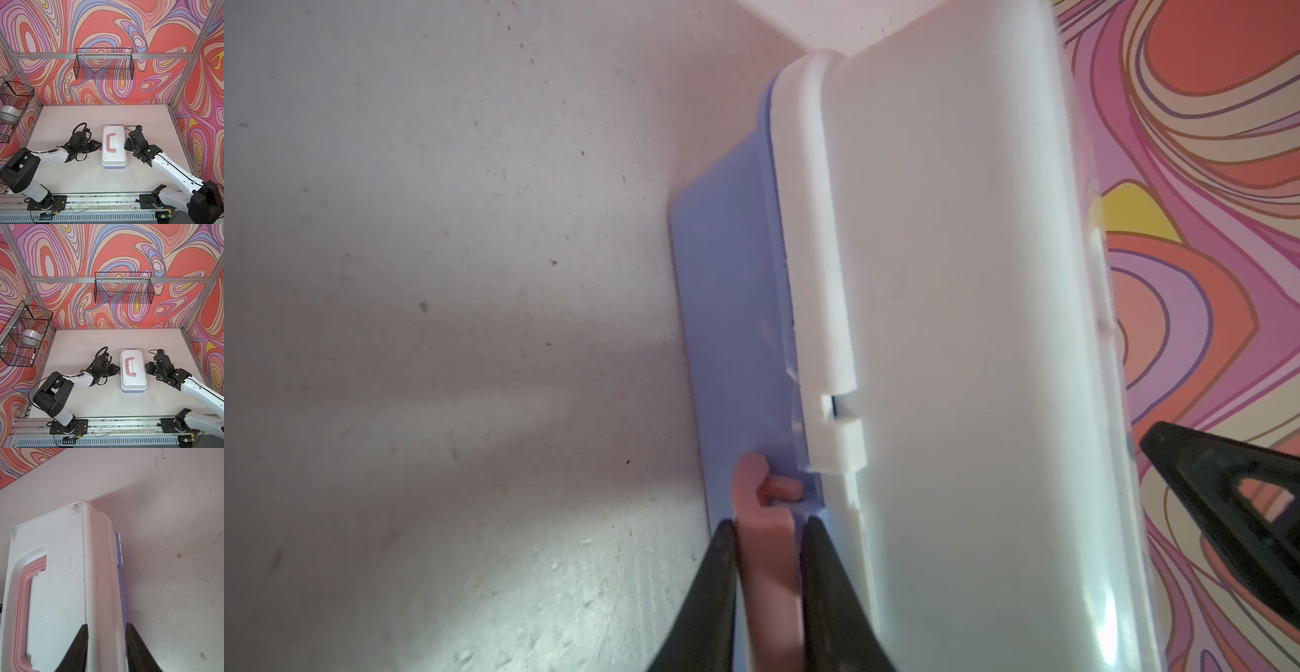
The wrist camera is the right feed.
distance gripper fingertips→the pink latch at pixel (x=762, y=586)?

1.1 cm.

